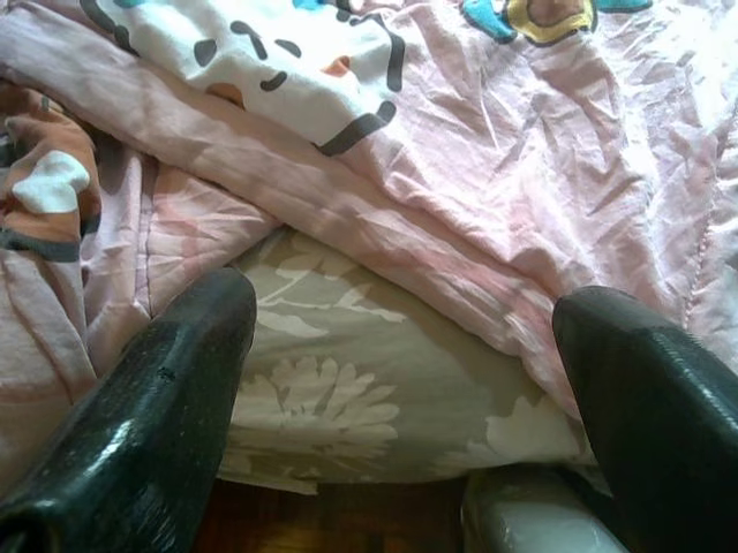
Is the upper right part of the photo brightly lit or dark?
The upper right part of the photo is brightly lit.
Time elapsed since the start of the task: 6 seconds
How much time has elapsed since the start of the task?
Six seconds have elapsed since the start of the task.
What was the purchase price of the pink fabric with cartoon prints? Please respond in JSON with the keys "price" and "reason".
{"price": null, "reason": "The purchase price cannot be determined from the photo."}
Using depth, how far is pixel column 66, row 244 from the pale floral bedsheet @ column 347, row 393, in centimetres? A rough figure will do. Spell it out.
seventeen centimetres
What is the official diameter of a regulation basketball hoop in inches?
A regulation basketball hoop has an inside diameter of 18 inches.
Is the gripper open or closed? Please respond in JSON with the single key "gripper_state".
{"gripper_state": "open"}
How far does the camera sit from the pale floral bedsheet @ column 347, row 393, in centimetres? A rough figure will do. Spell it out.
twenty-seven centimetres
